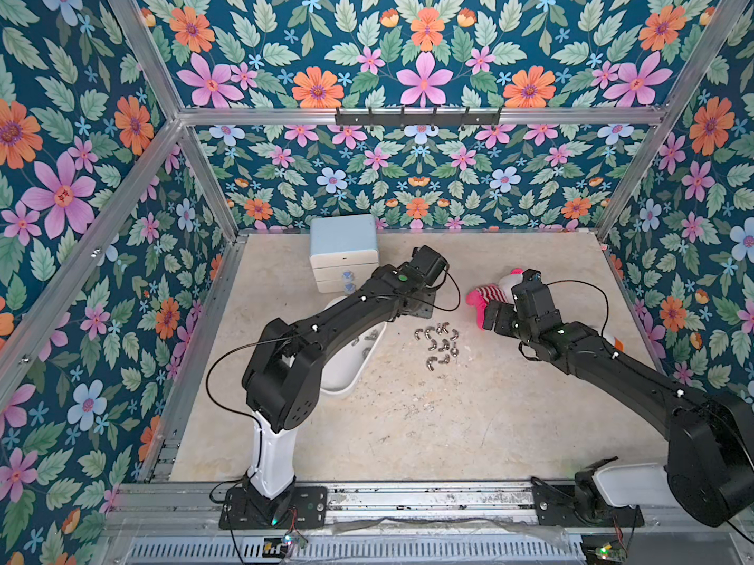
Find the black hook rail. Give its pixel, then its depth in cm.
(401, 118), 93.7 cm
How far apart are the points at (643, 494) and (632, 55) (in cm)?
86.5
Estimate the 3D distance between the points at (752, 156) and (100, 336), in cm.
130.2
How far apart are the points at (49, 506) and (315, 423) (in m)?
0.452
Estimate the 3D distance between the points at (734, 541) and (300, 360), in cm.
88.7
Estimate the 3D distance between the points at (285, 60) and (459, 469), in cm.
95.9
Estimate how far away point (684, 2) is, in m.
0.782
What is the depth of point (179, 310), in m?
1.006
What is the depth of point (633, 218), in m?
1.115
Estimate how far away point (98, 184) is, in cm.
73.7
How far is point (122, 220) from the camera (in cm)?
74.3
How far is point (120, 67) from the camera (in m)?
0.784
